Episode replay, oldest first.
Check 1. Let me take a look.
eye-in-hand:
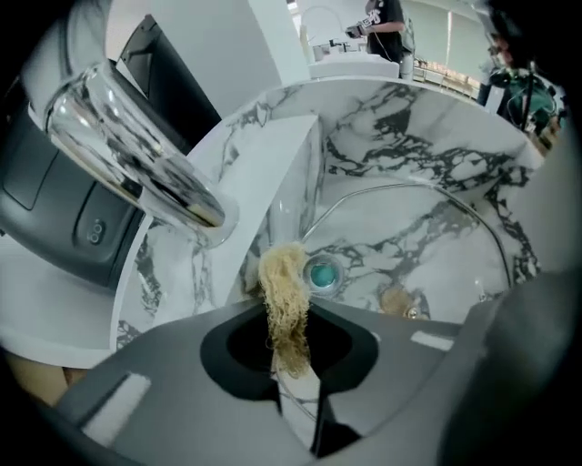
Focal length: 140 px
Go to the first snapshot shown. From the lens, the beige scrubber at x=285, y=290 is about 0.086 meters away.
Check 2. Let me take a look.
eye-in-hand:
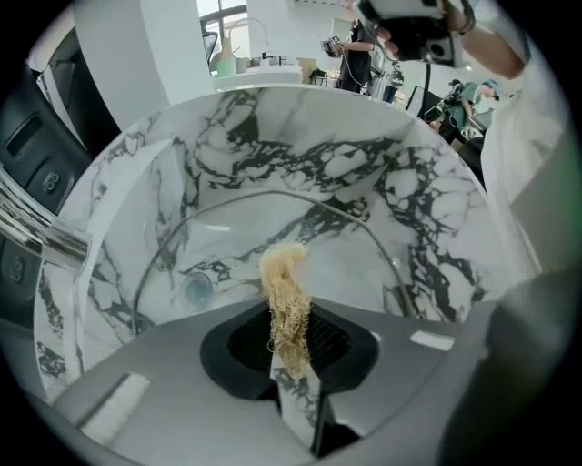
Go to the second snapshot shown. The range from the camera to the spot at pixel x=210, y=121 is 0.137 meters.
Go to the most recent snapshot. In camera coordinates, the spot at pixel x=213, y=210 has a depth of 0.235 meters.
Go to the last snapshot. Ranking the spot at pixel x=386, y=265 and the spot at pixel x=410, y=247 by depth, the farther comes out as the spot at pixel x=386, y=265.
